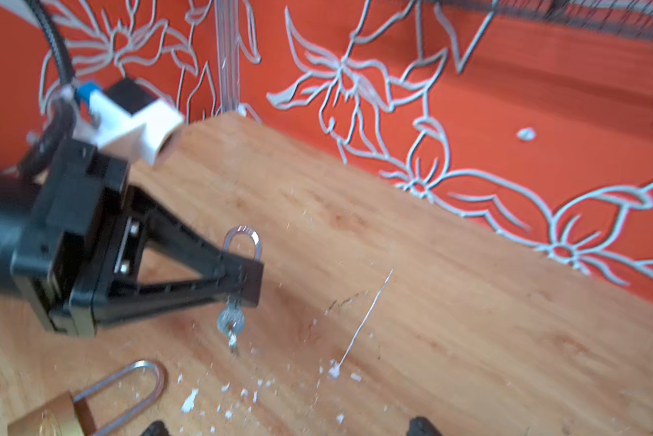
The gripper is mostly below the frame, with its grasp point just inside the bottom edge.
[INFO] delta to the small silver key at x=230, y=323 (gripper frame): left by 0.034 m; down by 0.049 m; forward by 0.106 m
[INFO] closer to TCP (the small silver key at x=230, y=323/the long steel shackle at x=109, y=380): the small silver key
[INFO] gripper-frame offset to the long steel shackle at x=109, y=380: left by 0.162 m; down by 0.157 m; forward by 0.164 m
